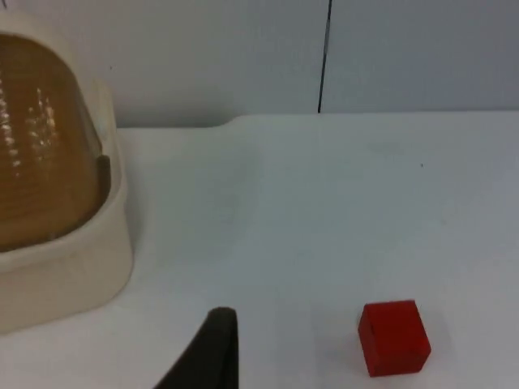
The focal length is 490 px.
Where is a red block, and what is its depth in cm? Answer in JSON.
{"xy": [394, 337], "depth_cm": 45.5}
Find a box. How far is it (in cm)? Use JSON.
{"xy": [56, 259], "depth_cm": 43.8}
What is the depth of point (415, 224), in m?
0.609
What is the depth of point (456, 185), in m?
0.653
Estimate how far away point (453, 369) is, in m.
0.486
